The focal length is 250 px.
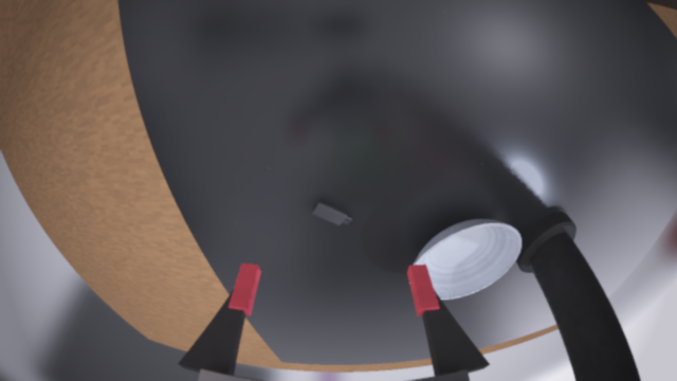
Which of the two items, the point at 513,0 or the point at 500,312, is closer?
the point at 513,0

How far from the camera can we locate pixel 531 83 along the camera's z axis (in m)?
0.14

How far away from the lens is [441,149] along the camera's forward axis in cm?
17.5

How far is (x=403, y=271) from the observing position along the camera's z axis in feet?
0.86

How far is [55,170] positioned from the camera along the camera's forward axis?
48.24 inches

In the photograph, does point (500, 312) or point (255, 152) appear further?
point (500, 312)

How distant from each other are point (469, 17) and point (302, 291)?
0.31m

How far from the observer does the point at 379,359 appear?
0.47m

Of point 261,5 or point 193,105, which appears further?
point 193,105

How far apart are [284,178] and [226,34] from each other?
114mm

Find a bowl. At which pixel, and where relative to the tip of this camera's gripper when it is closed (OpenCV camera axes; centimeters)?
(470,256), offset (14.6, 2.9, 11.4)

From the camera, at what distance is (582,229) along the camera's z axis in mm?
231

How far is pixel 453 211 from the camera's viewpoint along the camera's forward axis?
21.0 cm

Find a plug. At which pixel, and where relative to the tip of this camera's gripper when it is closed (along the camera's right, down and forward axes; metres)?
(331, 213), offset (-0.003, -0.024, 0.073)

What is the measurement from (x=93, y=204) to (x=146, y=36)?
2366 mm

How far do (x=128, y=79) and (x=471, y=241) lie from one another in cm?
153.9

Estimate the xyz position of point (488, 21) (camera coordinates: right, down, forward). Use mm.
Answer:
(96, -109, 117)

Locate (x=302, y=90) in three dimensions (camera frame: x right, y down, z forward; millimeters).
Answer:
(-23, -64, 152)

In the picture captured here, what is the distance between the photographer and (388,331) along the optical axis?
1.202 feet
